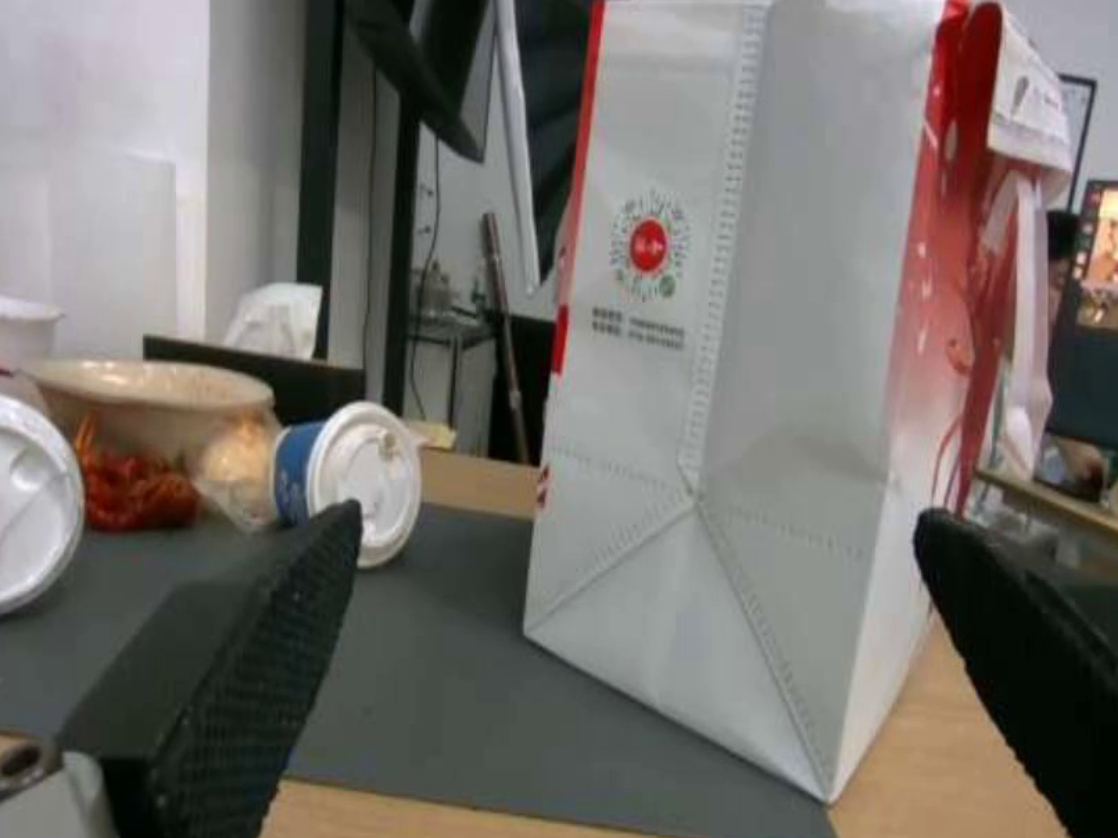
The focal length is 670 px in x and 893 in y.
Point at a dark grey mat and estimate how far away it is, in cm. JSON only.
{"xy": [466, 701], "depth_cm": 33.8}
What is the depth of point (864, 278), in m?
0.280
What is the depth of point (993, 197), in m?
0.311
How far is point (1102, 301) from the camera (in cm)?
115.0
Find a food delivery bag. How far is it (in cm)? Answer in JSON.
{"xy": [742, 450], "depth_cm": 32.2}
